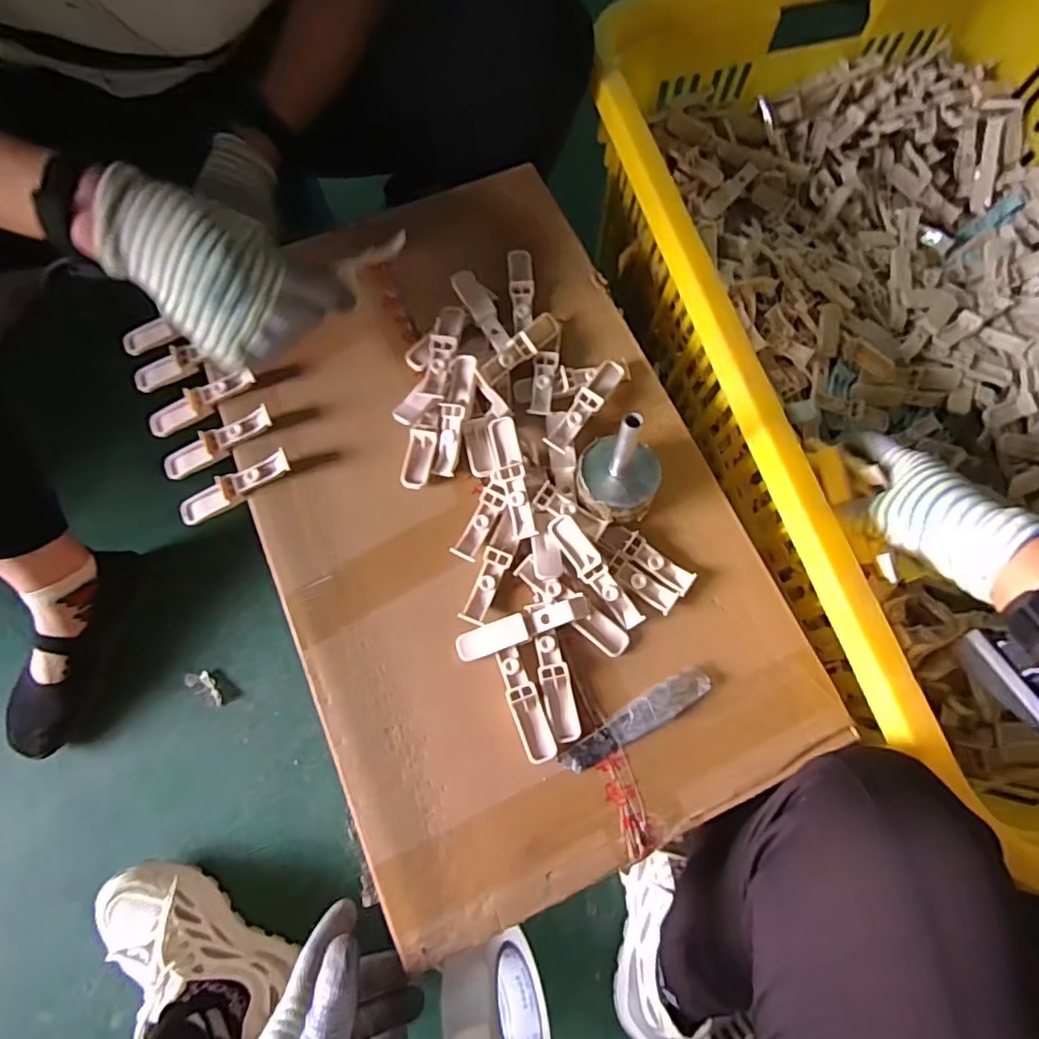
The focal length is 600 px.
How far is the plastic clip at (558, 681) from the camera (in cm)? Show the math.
Opposite edges: (544, 634), (567, 744)
Real size ≈ 8.2 cm
Apparent size = sqrt((567 - 544)^2 + (744 - 634)^2) = 112 px
Distance from the camera = focal length * real size / apparent size = 600 * 8.2 / 112 = 43.9 cm
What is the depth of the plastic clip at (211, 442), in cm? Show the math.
Opposite edges: (164, 469), (270, 416)
Real size ≈ 9.8 cm
Apparent size = sqrt((270 - 164)^2 + (469 - 416)^2) = 119 px
Distance from the camera = focal length * real size / apparent size = 600 * 9.8 / 119 = 49.4 cm
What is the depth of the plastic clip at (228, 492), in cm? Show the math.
Opposite edges: (179, 515), (288, 461)
Real size ≈ 9.8 cm
Apparent size = sqrt((288 - 179)^2 + (515 - 461)^2) = 122 px
Distance from the camera = focal length * real size / apparent size = 600 * 9.8 / 122 = 48.2 cm
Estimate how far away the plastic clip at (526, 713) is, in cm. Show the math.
Opposite edges: (506, 650), (546, 762)
Real size ≈ 8.7 cm
Apparent size = sqrt((546 - 506)^2 + (762 - 650)^2) = 119 px
Distance from the camera = focal length * real size / apparent size = 600 * 8.7 / 119 = 43.9 cm
